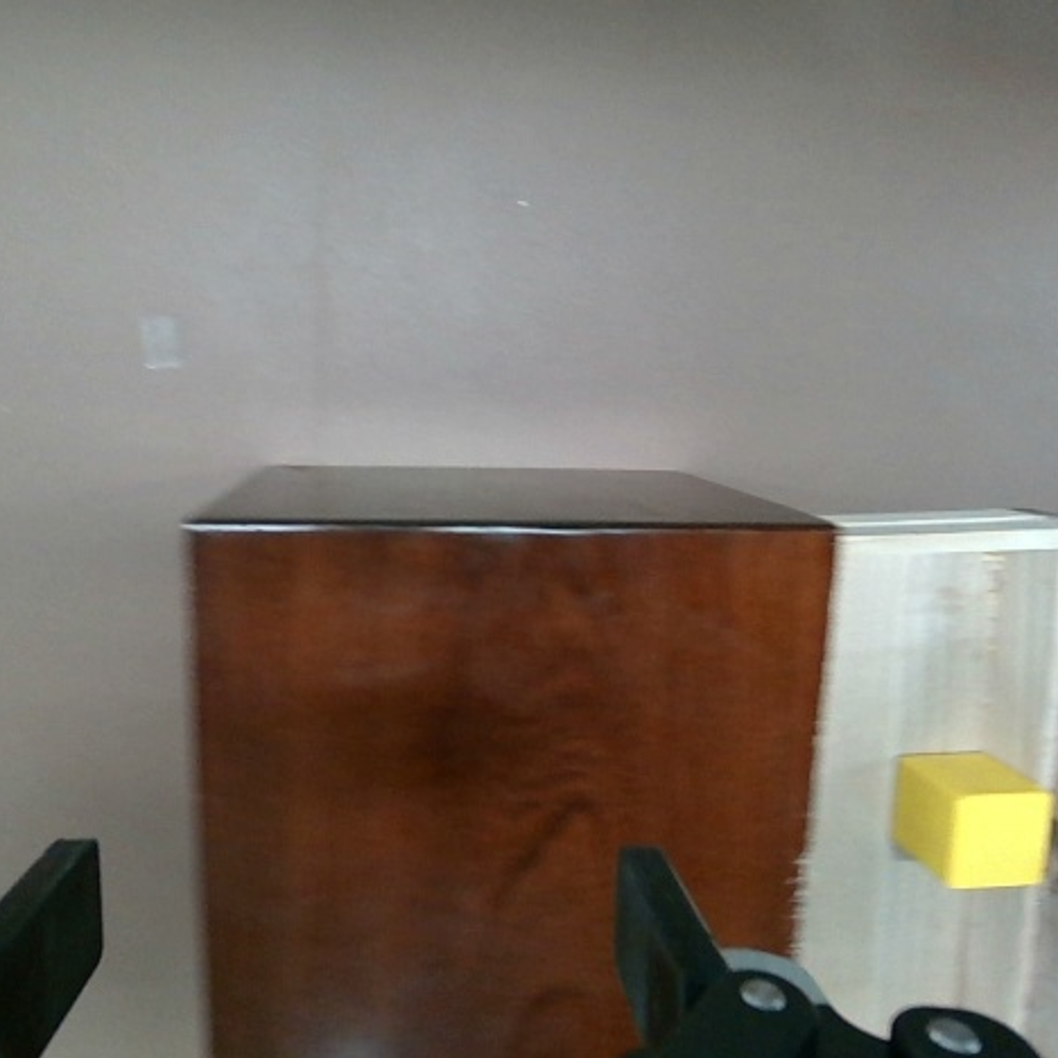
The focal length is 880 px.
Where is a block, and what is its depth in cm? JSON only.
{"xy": [970, 817], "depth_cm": 41.4}
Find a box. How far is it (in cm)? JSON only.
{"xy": [500, 729], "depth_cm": 35.2}
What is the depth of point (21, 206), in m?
0.509
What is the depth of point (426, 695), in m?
0.348
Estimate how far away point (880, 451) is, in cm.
55.1
